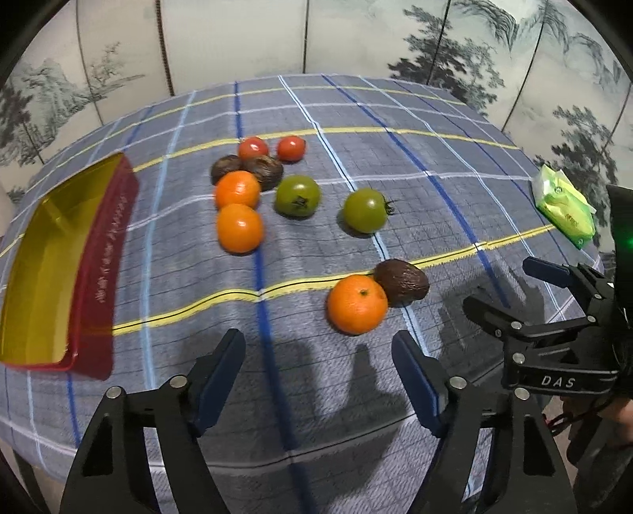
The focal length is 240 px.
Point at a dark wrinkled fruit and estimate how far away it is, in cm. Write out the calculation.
Position in the image: (405, 284)
Opposite edges: (388, 259), (414, 300)
Span in pixels = √((414 - 388)² + (300 - 259)²) = 49 px
Actual span ≈ 3.3 cm
Depth = focal length × actual span / span in pixels = 240 × 3.3 / 49 = 16.2 cm
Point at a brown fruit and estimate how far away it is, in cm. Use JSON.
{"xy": [225, 165], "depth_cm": 21.2}
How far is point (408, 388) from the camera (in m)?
0.086
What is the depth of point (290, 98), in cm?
35.6
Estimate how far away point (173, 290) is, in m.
0.163
